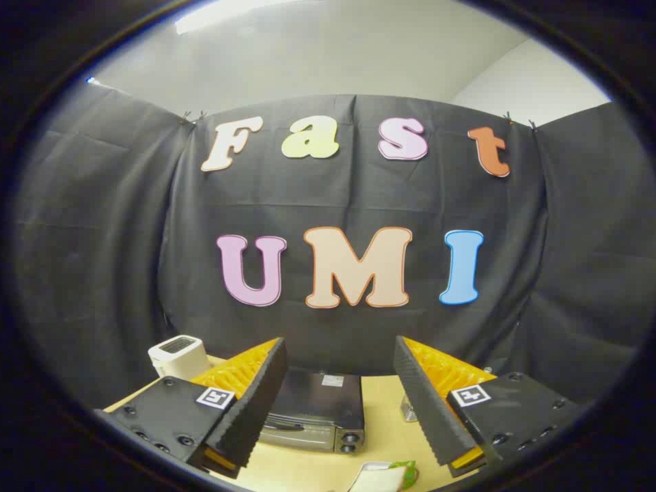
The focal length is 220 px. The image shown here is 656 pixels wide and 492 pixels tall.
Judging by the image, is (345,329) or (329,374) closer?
(329,374)

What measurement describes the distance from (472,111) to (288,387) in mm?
1378

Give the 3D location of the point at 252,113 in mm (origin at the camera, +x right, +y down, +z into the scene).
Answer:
(-378, -731, 853)

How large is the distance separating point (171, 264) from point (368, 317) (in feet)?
2.972

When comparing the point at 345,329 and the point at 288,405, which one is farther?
the point at 345,329

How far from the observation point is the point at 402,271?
0.711 meters

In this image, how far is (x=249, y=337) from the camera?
79.6cm

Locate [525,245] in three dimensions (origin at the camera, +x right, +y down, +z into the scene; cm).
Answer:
(78.1, -1.3, 63.6)

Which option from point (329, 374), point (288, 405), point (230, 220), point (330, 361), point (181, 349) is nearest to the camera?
point (288, 405)

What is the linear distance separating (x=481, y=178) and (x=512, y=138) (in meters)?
0.397

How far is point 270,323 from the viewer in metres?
0.780

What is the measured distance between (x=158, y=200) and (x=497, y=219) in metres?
1.496

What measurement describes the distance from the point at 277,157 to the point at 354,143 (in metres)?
0.301

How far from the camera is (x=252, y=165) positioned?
32.47 inches

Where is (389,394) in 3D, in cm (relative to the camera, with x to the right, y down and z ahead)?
(19.1, 56.5, 56.3)

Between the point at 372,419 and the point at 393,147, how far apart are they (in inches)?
41.08

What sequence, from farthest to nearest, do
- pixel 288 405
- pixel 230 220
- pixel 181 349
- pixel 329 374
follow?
pixel 230 220 > pixel 181 349 > pixel 329 374 > pixel 288 405

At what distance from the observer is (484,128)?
680mm

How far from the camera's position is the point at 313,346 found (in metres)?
0.752

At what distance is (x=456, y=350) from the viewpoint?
2.216 ft

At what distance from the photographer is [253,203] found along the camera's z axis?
31.91 inches

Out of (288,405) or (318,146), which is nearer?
(288,405)

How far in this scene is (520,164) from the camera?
0.652m
